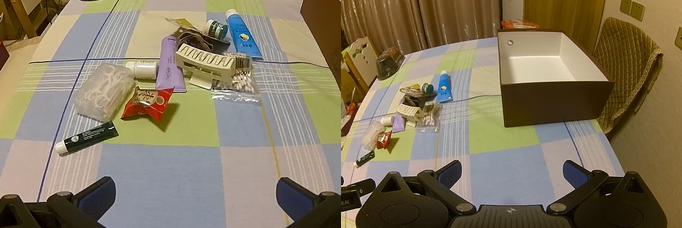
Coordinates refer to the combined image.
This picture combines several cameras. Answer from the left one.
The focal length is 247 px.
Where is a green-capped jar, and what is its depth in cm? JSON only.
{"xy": [216, 27], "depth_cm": 39.8}
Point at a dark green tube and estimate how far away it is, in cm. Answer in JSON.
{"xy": [88, 137], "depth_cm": 27.8}
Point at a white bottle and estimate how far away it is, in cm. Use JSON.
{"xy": [142, 69], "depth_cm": 34.2}
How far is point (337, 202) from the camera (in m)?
0.079
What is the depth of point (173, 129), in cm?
30.7
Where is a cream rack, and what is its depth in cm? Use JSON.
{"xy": [209, 63], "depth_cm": 32.8}
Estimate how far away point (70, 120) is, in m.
0.307
